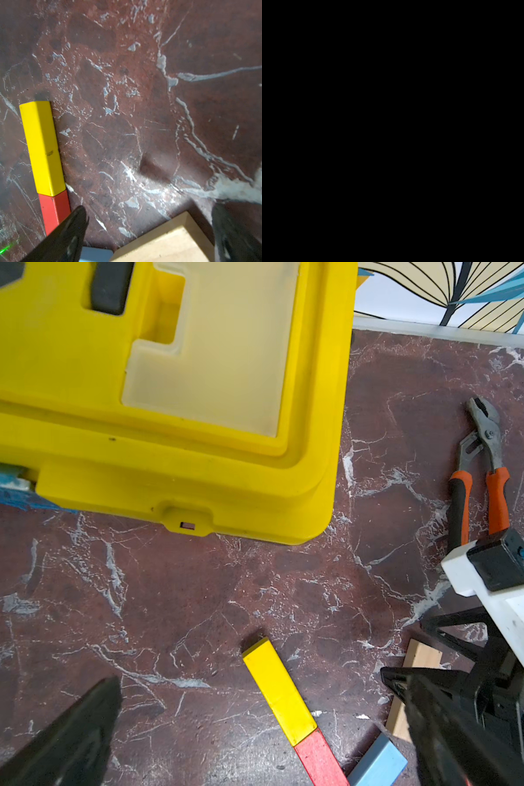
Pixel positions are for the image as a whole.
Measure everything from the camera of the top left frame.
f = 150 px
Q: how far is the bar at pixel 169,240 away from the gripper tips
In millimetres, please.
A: Approximately 24mm.
